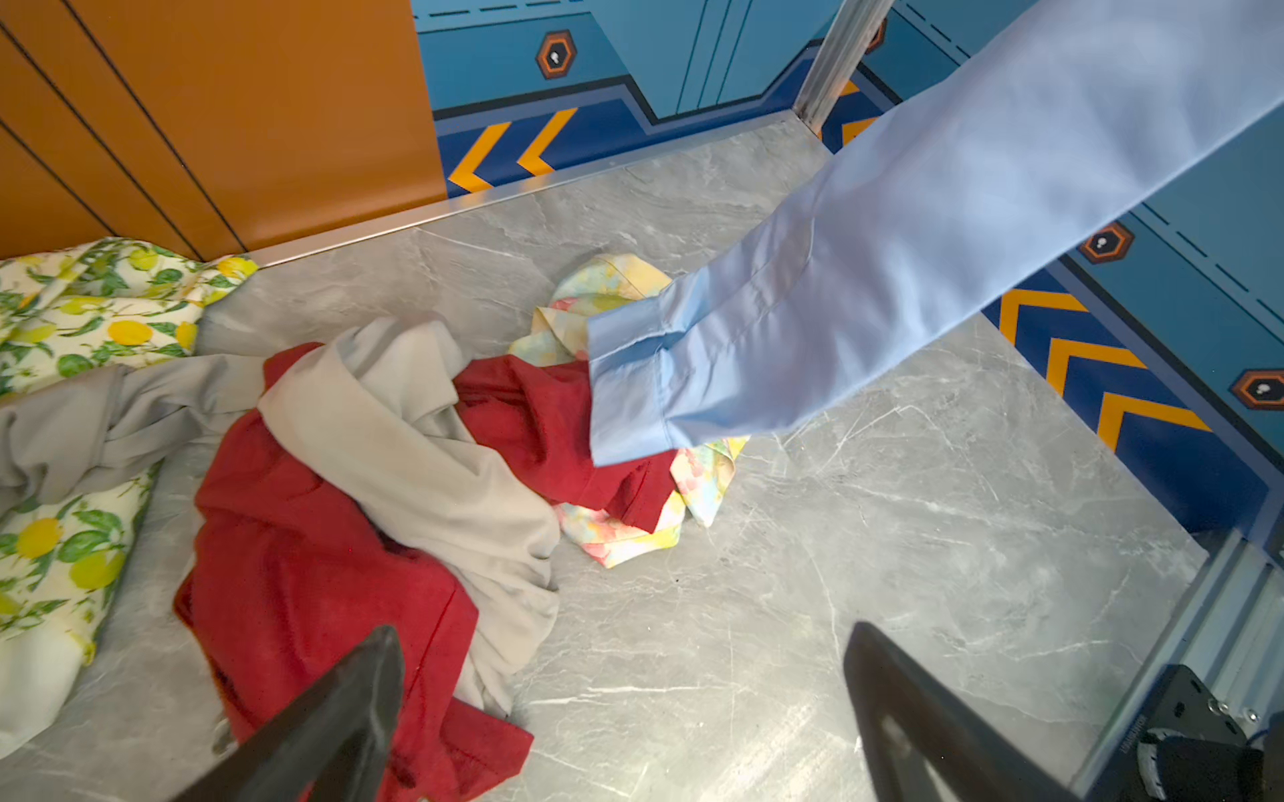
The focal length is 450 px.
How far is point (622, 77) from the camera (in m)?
0.524
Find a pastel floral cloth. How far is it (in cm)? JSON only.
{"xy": [612, 282], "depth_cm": 42.6}
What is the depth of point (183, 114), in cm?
34.0
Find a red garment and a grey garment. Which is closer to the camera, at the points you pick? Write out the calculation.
Red garment: pixel (523, 408), depth ≈ 29.5 cm
Grey garment: pixel (358, 410), depth ≈ 24.6 cm
Compare the depths: 24.6 < 29.5
Closer to the camera: grey garment
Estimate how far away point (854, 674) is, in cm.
9.2
